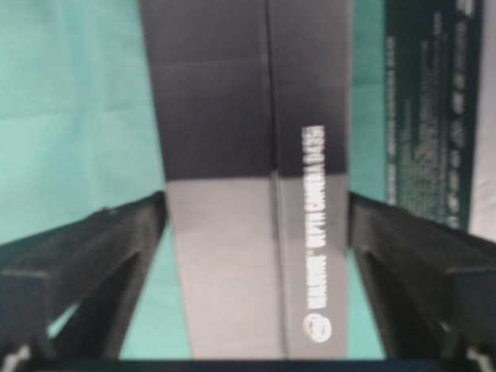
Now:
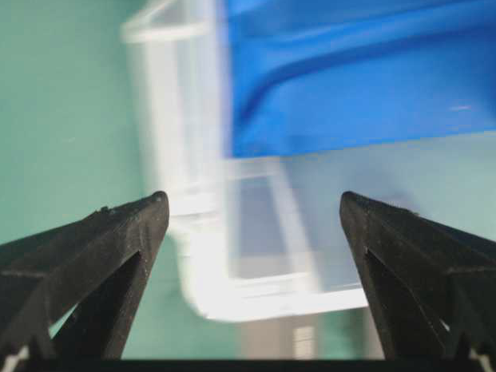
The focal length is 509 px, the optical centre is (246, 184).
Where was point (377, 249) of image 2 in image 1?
on the gripper
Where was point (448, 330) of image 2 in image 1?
on the gripper
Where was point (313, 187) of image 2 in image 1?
out of view
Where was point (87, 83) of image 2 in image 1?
out of view
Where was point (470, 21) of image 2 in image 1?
out of view
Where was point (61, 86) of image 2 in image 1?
out of view
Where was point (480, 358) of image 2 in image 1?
on the gripper
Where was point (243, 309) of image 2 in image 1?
out of view
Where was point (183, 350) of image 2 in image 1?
hidden
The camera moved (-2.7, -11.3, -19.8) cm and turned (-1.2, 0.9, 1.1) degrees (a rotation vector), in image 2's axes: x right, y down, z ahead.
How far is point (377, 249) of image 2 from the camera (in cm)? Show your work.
In image 1: it moves with the camera, so can't triangulate
Depth by eye ~ 12.8 cm
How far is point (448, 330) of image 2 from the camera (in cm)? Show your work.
In image 1: it moves with the camera, so can't triangulate
Depth by eye ~ 9.2 cm
